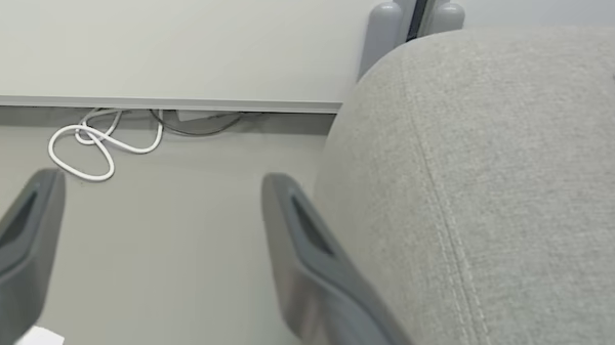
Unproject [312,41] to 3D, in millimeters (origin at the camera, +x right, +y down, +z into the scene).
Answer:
(4, -184, 724)

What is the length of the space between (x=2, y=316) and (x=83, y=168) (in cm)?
73.5

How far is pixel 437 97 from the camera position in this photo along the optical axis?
354 mm

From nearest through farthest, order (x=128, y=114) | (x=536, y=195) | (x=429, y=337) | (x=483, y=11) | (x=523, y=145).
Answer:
(x=429, y=337) < (x=536, y=195) < (x=523, y=145) < (x=483, y=11) < (x=128, y=114)

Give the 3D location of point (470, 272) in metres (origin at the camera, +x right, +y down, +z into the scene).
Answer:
(0.071, 0.045, 0.253)

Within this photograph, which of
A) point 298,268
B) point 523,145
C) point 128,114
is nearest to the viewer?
point 298,268

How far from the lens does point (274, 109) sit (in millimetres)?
797

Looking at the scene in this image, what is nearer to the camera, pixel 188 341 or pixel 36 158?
pixel 188 341

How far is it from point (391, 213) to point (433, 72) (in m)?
0.121

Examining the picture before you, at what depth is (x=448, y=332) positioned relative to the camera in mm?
240

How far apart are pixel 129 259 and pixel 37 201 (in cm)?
58.5

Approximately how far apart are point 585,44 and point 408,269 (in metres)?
0.225

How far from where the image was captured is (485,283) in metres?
0.247

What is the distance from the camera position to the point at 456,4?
70.8 cm

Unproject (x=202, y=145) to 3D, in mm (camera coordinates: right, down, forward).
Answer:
(-171, -43, 812)

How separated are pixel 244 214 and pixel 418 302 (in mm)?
476

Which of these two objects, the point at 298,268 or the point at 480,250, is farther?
the point at 480,250

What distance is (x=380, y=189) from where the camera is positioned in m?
0.331

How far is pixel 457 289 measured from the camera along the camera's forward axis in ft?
0.824

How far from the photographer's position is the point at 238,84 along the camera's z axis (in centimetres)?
75.9

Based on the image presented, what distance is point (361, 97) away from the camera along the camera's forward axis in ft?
1.381

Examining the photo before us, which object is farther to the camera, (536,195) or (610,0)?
(610,0)

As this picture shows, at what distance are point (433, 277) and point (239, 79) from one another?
21.69 inches
